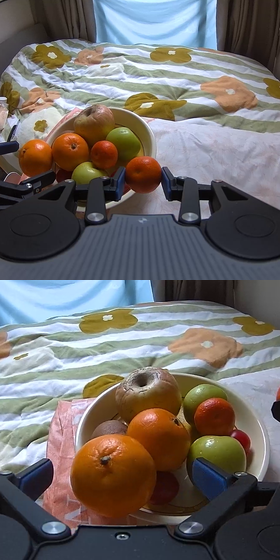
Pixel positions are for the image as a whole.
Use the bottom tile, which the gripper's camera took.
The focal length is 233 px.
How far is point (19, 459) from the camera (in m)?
0.474
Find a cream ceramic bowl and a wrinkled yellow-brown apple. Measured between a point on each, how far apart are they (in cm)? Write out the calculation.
Cream ceramic bowl: pixel (260, 441), depth ≈ 20.6 cm
Wrinkled yellow-brown apple: pixel (148, 394), depth ≈ 22.5 cm
Gap in the image plane ≈ 12.5 cm
Depth gap = 22.5 - 20.6 = 1.9 cm
Total distance = √(gap in the image plane² + depth gap²) = √(12.5² + 1.9²) = 12.6 cm
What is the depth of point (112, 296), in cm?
139.5
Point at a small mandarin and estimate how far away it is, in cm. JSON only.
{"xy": [215, 416], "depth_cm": 19.7}
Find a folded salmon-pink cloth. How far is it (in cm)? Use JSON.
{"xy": [62, 441], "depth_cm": 25.7}
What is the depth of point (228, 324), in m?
0.962
